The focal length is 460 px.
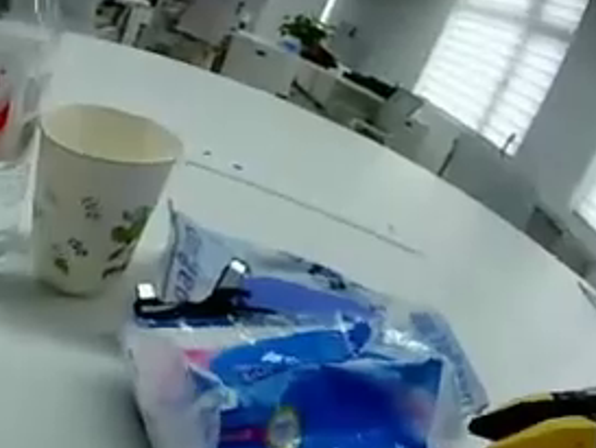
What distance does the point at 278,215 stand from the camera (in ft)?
1.369

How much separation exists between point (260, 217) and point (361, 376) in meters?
0.225

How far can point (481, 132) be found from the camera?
11.817 ft

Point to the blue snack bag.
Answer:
(302, 435)

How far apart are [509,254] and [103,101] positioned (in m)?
0.775

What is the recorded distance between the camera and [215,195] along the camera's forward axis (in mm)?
392

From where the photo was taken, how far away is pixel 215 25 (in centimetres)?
256.6

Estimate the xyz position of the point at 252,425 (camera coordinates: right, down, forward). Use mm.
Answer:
(-14, 66, 144)

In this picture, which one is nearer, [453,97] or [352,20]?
[453,97]

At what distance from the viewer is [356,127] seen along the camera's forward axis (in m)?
3.079

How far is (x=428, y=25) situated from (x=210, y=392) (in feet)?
17.277

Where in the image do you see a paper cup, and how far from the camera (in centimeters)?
(94, 195), 17.6 centimeters

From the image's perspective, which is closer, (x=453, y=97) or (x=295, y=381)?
(x=295, y=381)

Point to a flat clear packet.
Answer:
(328, 296)

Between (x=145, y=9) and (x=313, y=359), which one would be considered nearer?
(x=313, y=359)

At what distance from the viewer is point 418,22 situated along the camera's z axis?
482.4cm

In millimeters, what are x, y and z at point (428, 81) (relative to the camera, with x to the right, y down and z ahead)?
(1377, -1455, 4435)

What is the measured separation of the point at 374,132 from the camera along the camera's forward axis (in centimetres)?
312.6

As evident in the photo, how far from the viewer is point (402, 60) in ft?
16.122

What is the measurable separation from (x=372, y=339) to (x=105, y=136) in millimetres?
170
